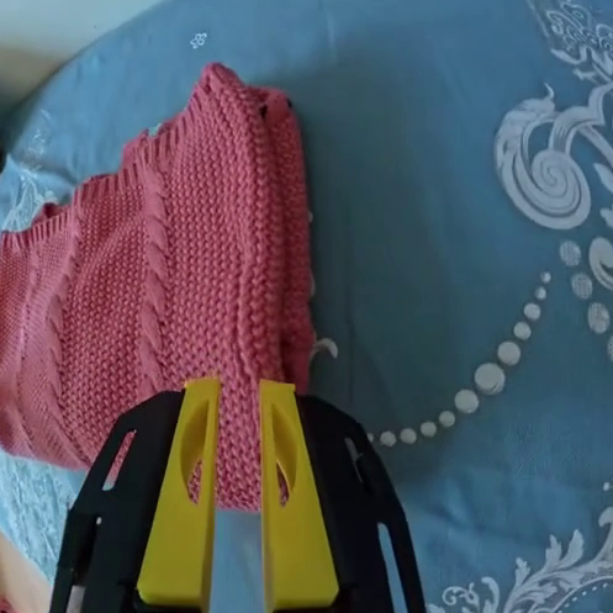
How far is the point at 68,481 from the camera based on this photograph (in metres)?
0.410

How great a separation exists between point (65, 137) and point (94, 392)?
18.86 inches

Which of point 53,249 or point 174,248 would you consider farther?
point 53,249

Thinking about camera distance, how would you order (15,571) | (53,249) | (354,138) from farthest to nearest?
(15,571), (53,249), (354,138)

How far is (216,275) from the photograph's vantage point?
0.864 feet

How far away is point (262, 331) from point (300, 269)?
6.5 centimetres

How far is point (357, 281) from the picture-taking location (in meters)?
0.282

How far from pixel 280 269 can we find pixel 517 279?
0.174 meters

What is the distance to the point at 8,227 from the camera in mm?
553

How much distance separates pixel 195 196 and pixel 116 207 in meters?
0.135

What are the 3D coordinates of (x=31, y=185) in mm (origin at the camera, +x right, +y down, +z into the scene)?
(-504, -269, 521)

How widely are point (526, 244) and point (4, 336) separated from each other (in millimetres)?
676

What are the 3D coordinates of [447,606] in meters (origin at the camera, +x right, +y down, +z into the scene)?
(0.134, 0.236, 0.207)

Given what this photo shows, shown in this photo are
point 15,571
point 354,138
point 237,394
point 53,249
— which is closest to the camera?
point 237,394

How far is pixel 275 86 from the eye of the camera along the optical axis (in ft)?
1.071

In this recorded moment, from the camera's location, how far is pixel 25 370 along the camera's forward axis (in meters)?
0.362

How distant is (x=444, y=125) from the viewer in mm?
267

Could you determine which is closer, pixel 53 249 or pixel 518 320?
pixel 518 320

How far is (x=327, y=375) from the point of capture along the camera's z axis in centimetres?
28.1

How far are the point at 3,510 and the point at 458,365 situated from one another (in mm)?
966

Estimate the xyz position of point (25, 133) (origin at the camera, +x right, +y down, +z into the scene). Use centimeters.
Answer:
(-57.6, -42.7, 56.3)

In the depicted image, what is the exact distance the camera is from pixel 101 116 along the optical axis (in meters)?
0.442
